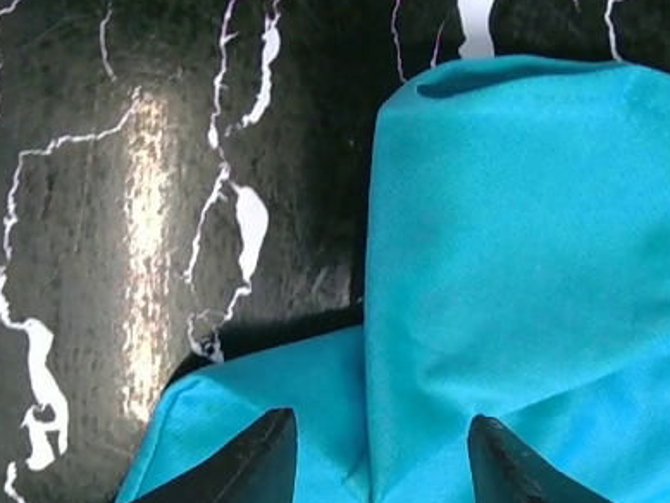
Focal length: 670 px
the cloth near x=624, y=257 side-to-side offset from the gripper axis ... Right 0.067 meters.
approach-axis distance from the jaw tips to the cloth near x=624, y=257 ... 0.059 meters.
